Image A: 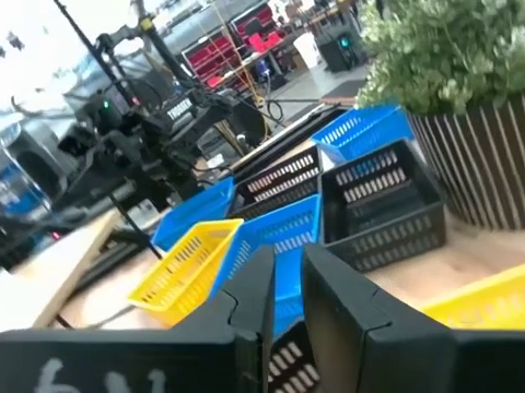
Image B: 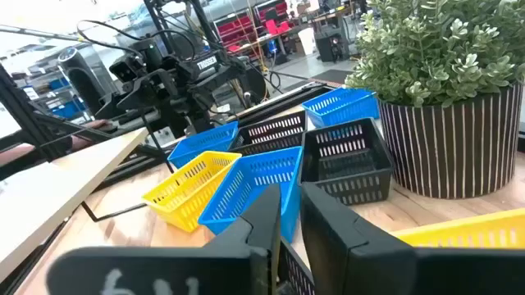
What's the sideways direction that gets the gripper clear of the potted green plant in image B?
left
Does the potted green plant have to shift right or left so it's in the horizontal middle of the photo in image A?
left
